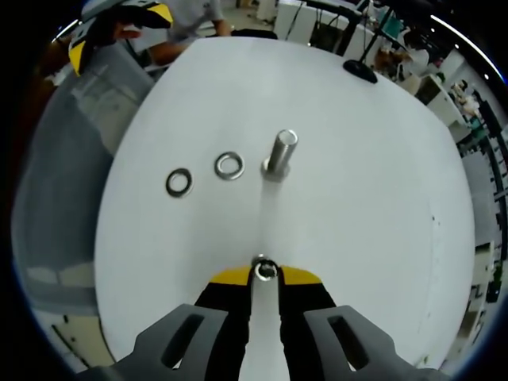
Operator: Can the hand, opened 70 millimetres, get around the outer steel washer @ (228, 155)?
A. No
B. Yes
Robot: B
